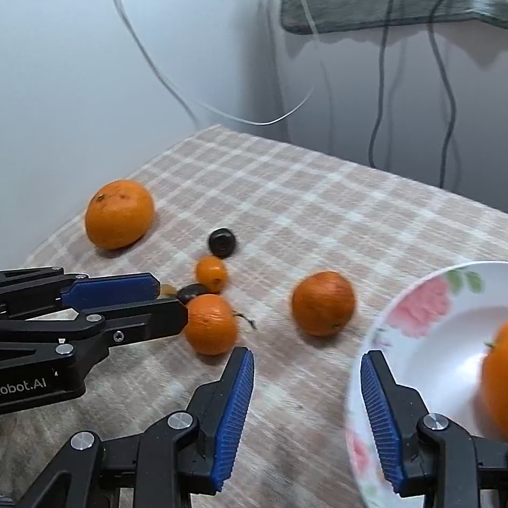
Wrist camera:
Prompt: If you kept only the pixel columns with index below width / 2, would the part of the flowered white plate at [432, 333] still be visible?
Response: no

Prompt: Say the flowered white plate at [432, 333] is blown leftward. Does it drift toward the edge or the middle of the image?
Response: the middle

